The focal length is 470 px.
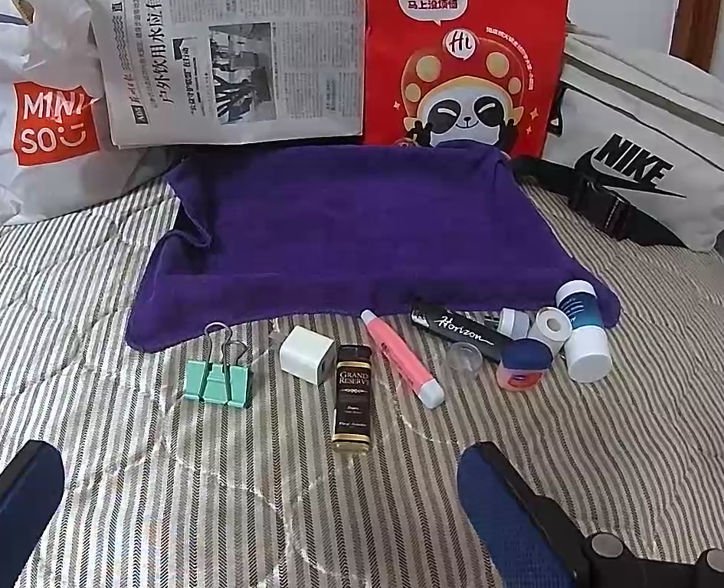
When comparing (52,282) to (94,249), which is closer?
(52,282)

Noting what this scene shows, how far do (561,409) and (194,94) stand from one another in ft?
1.354

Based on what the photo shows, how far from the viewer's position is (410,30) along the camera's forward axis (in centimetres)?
42.5

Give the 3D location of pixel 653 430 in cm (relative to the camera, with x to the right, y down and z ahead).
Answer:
(22.6, 9.7, 29.8)

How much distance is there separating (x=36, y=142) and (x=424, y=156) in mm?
392

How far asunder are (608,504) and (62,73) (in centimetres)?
51.8

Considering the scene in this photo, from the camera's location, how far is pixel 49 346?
0.996 feet

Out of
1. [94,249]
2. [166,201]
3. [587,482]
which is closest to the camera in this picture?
[587,482]

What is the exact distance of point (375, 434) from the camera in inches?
11.13

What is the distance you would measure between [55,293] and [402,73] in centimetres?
39.9

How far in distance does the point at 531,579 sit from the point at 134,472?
0.245 meters

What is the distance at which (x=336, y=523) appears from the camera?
238mm

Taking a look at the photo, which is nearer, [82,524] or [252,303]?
[82,524]

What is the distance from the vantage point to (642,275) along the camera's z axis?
0.435 metres

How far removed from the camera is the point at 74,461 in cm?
24.0

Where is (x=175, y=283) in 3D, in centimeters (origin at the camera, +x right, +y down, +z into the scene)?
(-13.0, -0.8, 31.2)

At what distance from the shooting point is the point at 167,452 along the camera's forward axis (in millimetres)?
258

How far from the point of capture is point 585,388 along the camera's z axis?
0.323 m

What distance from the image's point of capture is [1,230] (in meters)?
0.407

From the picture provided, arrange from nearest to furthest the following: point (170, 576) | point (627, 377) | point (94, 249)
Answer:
point (170, 576) < point (627, 377) < point (94, 249)

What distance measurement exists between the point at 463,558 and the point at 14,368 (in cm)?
33.7

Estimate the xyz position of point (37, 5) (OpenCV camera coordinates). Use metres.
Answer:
(-0.230, -0.227, 0.245)

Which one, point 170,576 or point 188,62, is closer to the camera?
point 170,576
